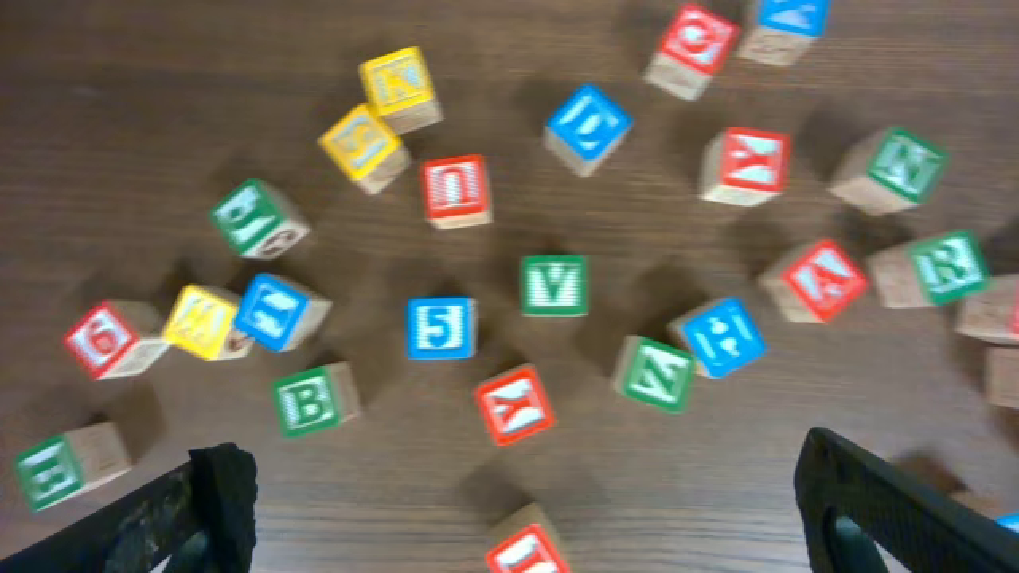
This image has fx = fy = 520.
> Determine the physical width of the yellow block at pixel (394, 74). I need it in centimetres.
Around 3.3 centimeters
